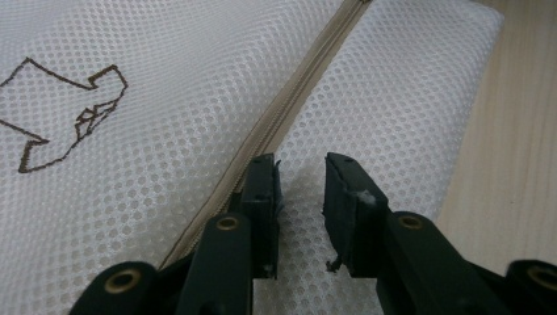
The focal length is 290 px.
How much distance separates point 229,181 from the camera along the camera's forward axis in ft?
0.327

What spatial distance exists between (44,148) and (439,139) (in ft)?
0.491

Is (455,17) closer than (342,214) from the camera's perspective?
No

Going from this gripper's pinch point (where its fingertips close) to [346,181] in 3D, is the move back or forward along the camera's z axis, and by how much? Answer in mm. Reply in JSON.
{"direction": "back", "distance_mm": 35}

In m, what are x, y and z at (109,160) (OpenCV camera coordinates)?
(-0.060, 0.001, 0.101)

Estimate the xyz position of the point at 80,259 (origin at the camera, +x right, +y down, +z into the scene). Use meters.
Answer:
(-0.060, 0.031, 0.086)

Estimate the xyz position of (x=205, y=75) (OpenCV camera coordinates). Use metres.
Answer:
(-0.031, -0.035, 0.121)

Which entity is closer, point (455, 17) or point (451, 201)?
point (451, 201)

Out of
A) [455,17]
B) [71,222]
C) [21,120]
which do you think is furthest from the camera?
[455,17]

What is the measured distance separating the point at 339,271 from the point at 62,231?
8.9 centimetres

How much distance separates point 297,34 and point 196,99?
58mm

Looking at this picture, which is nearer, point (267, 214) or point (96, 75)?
point (267, 214)

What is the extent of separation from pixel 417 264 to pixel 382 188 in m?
0.043

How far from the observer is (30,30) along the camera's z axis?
0.156 meters

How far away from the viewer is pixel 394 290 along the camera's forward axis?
2.57 inches

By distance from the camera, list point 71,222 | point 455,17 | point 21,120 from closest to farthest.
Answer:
1. point 71,222
2. point 21,120
3. point 455,17

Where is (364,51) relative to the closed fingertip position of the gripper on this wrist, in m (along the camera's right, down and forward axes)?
(0.029, -0.055, 0.014)

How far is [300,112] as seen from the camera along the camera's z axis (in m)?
0.110

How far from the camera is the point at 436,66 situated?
0.125 meters

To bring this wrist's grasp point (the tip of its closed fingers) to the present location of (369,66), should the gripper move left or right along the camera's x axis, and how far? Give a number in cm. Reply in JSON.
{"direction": "right", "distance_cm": 3.0}

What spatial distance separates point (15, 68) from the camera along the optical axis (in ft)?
0.471

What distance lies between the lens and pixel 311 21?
14.0 centimetres

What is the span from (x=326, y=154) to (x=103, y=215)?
0.077 metres

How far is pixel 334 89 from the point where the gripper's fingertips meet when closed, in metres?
0.037

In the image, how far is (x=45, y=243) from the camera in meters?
0.090

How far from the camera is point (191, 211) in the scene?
0.093 metres

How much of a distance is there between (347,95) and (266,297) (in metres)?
0.079
